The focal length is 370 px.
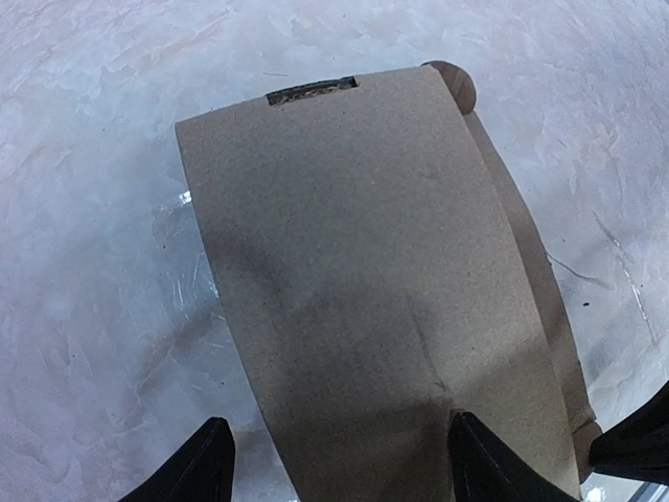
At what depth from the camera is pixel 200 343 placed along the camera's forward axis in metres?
0.14

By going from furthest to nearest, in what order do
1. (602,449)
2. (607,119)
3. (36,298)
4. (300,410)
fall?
(607,119) → (36,298) → (602,449) → (300,410)

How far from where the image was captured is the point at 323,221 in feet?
0.34

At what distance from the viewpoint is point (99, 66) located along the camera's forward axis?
159mm

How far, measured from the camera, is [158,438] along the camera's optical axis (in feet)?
0.43

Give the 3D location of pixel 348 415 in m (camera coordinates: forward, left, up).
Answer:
(0.094, -0.004, -0.044)

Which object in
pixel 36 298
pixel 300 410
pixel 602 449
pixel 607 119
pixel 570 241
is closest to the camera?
pixel 300 410

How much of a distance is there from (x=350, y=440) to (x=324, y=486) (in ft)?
0.05

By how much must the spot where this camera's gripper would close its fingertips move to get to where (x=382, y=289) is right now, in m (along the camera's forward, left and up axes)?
(0.007, -0.012, 0.040)

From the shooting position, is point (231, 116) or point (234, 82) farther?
point (234, 82)

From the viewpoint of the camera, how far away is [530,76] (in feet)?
0.62

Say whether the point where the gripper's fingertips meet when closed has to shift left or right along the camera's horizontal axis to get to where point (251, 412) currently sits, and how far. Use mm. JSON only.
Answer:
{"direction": "left", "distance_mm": 36}

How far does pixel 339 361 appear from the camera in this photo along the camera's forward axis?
0.316 feet

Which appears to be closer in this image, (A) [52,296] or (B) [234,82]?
(A) [52,296]

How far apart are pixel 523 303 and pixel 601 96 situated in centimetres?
20.3

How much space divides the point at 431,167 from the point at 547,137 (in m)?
0.12

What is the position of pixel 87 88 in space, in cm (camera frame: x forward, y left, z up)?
(15.6, 13.6, 8.9)

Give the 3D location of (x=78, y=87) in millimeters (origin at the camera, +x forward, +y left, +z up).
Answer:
(156, 142, 91)

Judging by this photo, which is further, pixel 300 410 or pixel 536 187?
pixel 536 187

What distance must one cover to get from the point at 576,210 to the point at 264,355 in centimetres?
18.1

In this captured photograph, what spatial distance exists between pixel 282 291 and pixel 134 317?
85mm

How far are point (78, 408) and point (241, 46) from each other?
0.641ft

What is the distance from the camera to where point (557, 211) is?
0.570ft

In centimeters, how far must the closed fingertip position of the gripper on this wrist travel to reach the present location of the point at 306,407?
1.3

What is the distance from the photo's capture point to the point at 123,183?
0.15m

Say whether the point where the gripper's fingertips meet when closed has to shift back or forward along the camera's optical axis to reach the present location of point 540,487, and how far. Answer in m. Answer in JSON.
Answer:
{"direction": "back", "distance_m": 0.040}

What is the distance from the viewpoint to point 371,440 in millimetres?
93
